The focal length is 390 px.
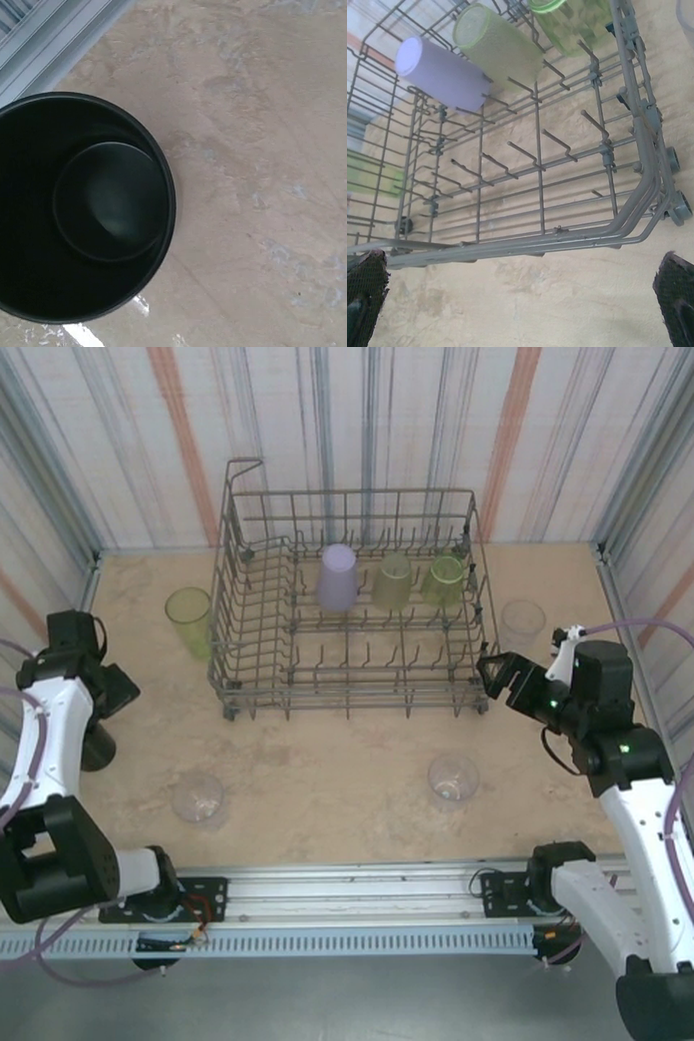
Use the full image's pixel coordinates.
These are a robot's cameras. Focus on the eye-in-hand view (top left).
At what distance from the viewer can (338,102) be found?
0.736 feet

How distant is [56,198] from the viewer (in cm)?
22.5

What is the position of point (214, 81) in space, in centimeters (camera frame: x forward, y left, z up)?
(22.9, -2.4, 5.3)

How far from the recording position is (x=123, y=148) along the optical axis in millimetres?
226

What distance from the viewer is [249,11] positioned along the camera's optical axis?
9.05 inches

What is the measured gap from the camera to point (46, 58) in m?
0.273

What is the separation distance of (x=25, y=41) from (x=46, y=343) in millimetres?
208

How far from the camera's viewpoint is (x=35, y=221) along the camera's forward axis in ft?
0.659

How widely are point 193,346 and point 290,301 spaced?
62 mm

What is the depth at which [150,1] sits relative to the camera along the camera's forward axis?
0.234 m

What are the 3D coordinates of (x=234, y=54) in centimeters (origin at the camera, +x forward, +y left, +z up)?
(22.9, -3.5, 6.9)

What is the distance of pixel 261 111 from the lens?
0.743 ft

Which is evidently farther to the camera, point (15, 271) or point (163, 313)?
point (163, 313)

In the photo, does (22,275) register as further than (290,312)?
No

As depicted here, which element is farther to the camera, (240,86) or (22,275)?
(240,86)

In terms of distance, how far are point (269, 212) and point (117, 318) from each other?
0.109m

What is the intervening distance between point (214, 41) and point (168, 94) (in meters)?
0.040
